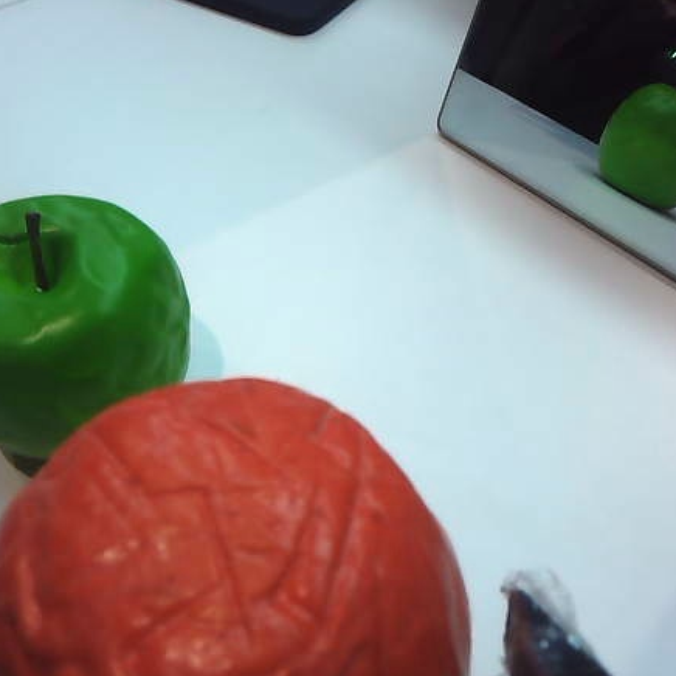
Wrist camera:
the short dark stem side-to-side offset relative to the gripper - left by 6.7 centimetres
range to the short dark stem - 19.6 centimetres
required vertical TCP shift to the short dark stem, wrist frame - up by 0.5 centimetres
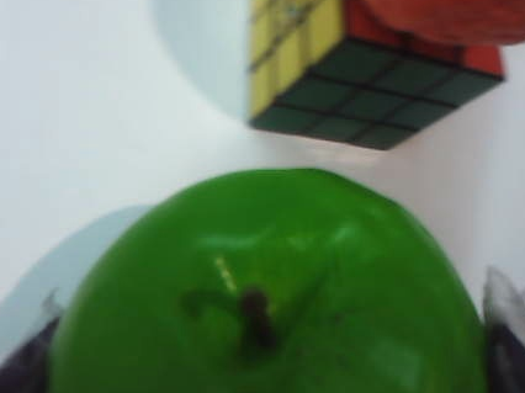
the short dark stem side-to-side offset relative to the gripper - left by 0.2 centimetres
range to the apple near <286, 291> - 8.9 centimetres
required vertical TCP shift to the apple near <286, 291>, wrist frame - up by 1.2 centimetres
